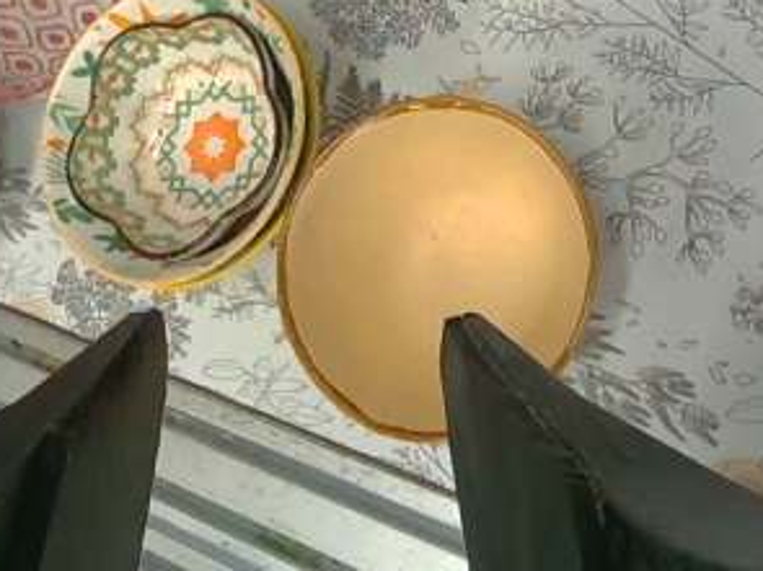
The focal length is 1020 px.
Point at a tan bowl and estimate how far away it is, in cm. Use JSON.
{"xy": [440, 210], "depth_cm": 38.6}
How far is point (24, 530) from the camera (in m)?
0.078
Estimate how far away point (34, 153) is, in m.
0.502
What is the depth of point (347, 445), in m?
0.404
